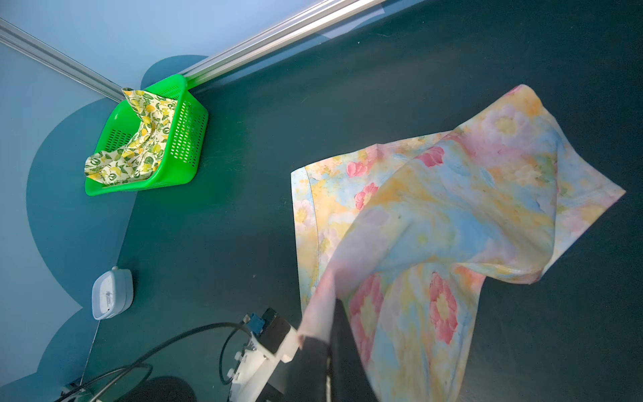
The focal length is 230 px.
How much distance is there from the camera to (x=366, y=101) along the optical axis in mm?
395

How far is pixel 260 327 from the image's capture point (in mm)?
250

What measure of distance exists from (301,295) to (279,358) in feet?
0.343

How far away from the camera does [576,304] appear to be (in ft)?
0.712

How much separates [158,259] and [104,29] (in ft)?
1.622

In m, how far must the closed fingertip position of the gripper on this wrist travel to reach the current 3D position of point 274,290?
0.304

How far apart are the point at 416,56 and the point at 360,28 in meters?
0.143

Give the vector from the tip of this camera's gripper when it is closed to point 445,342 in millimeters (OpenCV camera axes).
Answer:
(127, 91, 133)

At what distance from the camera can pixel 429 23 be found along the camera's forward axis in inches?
14.95

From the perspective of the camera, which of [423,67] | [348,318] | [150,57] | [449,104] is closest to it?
[348,318]

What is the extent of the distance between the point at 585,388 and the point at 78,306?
0.957 metres

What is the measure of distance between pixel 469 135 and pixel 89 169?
0.853 meters

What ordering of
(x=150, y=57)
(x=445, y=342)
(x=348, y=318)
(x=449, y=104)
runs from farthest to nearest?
1. (x=150, y=57)
2. (x=449, y=104)
3. (x=445, y=342)
4. (x=348, y=318)

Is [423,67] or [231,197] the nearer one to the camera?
[423,67]

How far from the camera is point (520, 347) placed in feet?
0.741

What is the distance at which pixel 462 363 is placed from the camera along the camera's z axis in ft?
0.778

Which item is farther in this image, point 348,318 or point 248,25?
point 248,25

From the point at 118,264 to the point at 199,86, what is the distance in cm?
50.5

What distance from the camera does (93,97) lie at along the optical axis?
0.638 m

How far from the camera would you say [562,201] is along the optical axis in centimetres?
23.9

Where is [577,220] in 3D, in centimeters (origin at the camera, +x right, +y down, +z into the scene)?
(26.5, 2.7, 23.2)

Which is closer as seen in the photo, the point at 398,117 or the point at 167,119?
the point at 398,117

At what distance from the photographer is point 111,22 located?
0.478 metres

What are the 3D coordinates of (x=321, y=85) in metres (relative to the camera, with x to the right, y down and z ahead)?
(0.001, -0.202, 0.455)

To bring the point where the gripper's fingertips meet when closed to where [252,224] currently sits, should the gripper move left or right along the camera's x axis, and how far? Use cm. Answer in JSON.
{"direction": "left", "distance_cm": 13.3}

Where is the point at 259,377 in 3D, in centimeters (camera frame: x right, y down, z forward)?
(-6.4, 17.8, 23.4)

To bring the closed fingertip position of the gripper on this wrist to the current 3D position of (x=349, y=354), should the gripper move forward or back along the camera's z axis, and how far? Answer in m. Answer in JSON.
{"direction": "back", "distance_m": 0.026}
